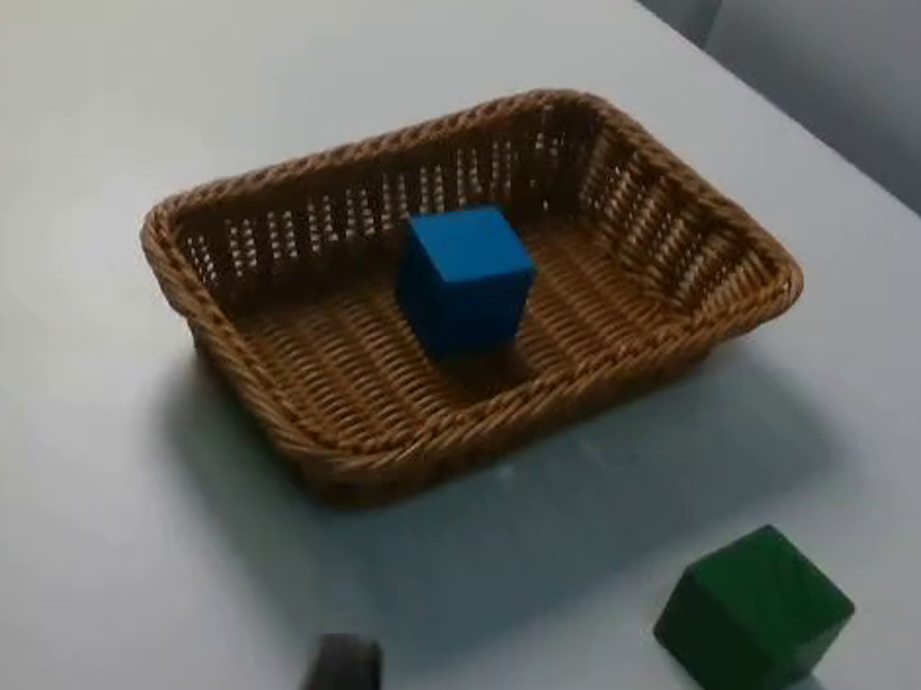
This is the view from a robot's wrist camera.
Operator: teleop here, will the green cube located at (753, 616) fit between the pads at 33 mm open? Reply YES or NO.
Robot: NO.
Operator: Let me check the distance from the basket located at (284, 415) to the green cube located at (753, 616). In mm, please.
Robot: 202
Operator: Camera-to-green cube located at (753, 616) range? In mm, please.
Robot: 469
